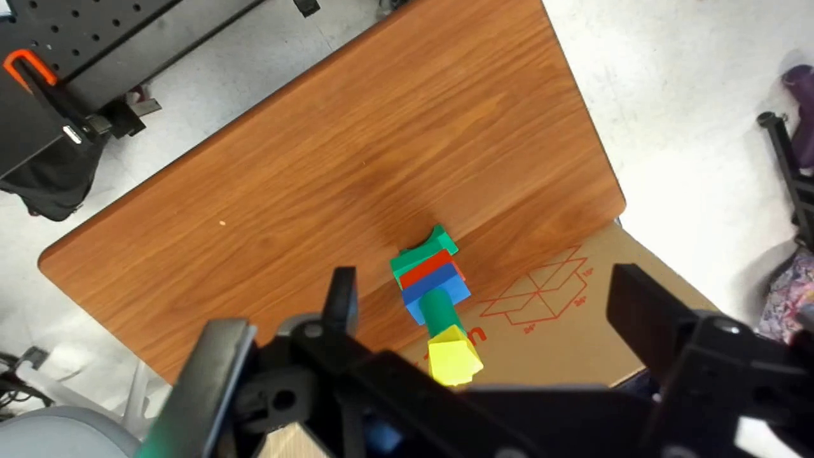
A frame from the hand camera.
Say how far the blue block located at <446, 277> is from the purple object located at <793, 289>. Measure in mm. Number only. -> 1686
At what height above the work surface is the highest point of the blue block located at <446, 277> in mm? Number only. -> 120
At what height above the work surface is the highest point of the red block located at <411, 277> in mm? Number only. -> 82
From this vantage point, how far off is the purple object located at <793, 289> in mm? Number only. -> 1564
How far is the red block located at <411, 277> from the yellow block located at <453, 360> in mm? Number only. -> 144
